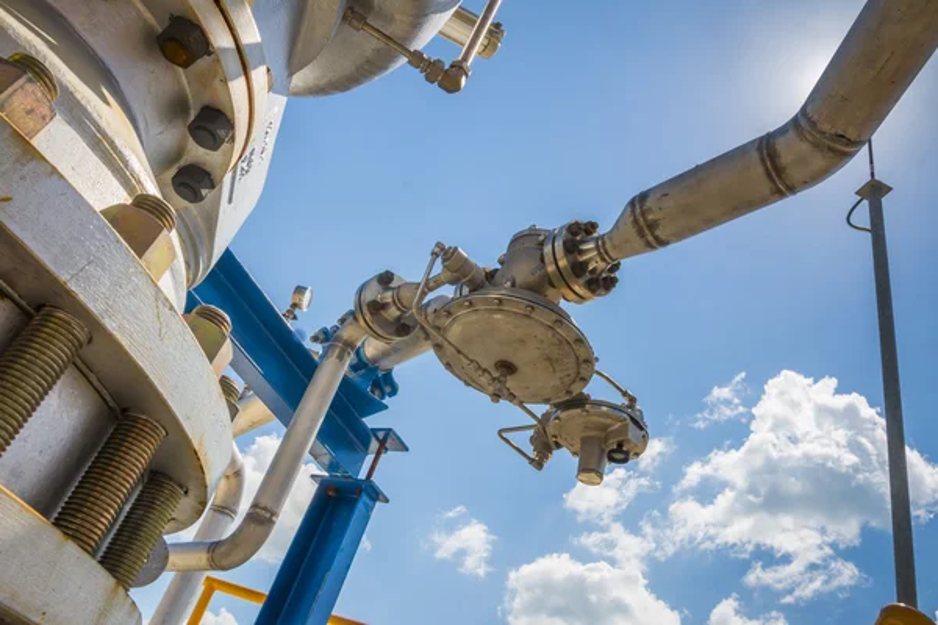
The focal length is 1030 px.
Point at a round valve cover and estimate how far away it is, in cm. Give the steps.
Location: (513, 344)
Edge pixels: (430, 317), (593, 369)
Span in pixels = √((593 − 430)² + (369 − 317)²) = 171 px
Real span ≈ 39.0 cm
Distance = focal length × real span ÷ span in pixels = 1030 × 39.0 ÷ 171 = 234.9 cm
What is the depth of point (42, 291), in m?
1.20
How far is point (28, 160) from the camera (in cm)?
116.3
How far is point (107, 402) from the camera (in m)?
1.31
